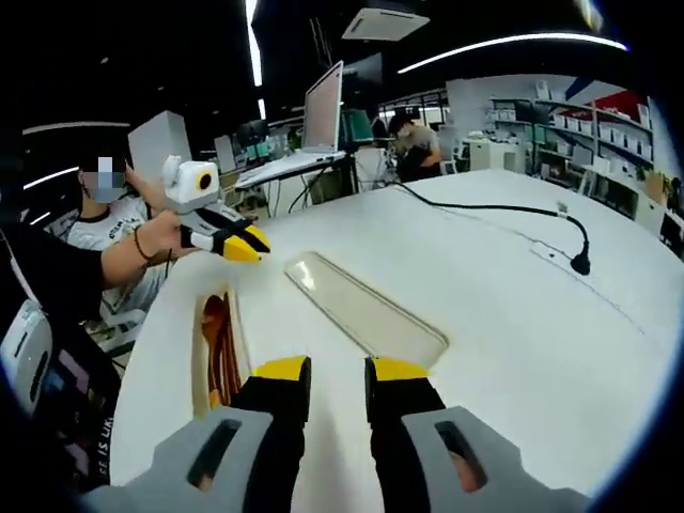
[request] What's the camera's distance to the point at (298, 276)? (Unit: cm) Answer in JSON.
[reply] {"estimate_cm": 29.2}
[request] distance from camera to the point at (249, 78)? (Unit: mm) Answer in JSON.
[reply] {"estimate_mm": 3100}
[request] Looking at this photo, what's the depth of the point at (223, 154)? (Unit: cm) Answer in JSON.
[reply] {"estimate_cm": 424.7}
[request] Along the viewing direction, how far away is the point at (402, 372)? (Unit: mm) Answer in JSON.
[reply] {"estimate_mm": 87}
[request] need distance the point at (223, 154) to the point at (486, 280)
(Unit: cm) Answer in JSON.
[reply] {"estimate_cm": 541.1}
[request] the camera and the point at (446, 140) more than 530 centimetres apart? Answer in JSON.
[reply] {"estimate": false}
